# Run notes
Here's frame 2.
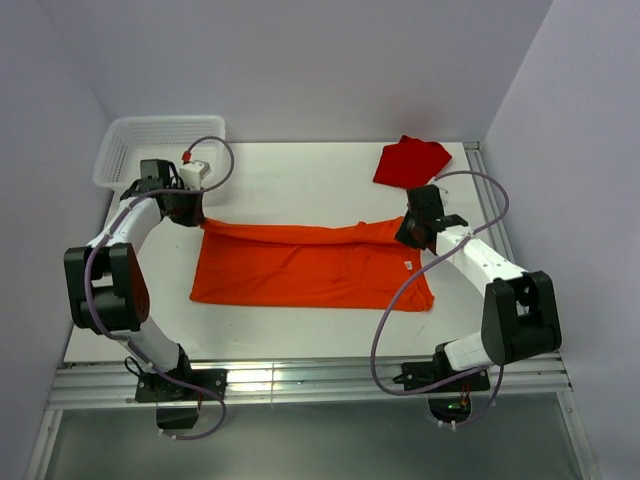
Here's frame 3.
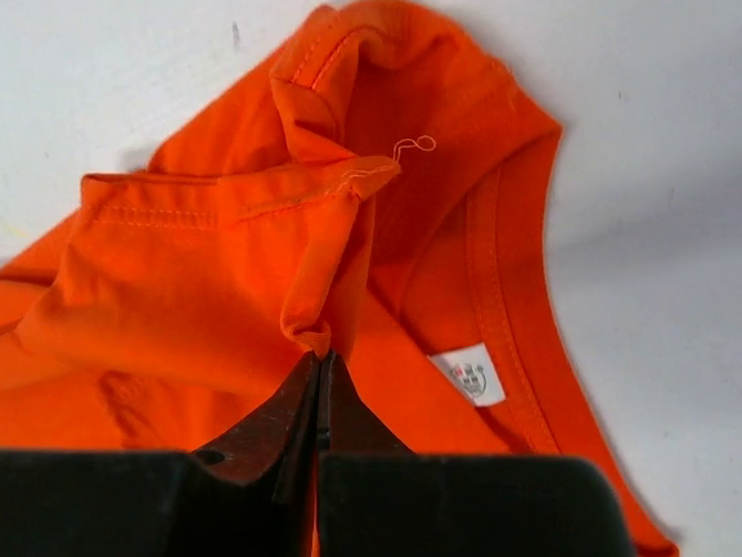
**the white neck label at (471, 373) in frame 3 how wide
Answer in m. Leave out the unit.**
0.018

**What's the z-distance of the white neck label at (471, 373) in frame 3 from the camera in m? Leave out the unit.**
0.206

